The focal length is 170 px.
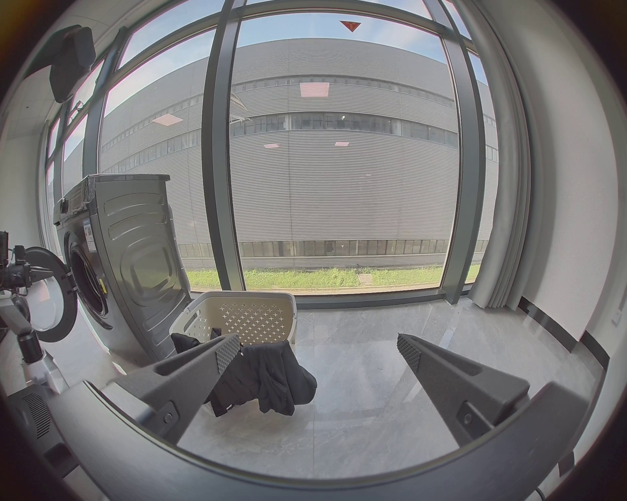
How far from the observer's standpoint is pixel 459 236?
0.922 metres

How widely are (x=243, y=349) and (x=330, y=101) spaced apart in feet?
3.770

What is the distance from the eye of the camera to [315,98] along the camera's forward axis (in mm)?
727

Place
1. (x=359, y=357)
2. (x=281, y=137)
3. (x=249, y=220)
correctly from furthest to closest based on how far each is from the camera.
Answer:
(x=249, y=220)
(x=281, y=137)
(x=359, y=357)

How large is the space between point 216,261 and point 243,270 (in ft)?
0.735

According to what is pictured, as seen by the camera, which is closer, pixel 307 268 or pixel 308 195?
pixel 308 195

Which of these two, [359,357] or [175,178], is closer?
[359,357]

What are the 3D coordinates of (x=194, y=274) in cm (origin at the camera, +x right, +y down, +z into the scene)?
(-84.3, 17.2, 104.9)

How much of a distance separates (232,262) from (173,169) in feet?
2.353

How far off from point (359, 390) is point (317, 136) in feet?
3.948

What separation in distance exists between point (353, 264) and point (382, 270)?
213 mm

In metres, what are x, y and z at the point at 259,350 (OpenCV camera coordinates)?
(-0.129, 0.240, 0.362)

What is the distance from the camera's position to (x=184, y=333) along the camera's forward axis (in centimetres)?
44.2

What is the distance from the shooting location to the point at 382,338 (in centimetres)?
79.5

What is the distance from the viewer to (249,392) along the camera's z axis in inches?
15.01

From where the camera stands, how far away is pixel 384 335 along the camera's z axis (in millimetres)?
814

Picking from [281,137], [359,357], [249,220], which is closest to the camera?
[359,357]

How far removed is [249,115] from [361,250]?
3.358 ft

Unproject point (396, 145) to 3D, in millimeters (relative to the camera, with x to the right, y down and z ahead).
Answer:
(474, -597, 818)

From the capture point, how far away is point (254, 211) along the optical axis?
3.082 feet

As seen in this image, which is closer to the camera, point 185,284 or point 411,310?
point 185,284

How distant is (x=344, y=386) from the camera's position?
0.565 meters

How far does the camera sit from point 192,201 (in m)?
0.896
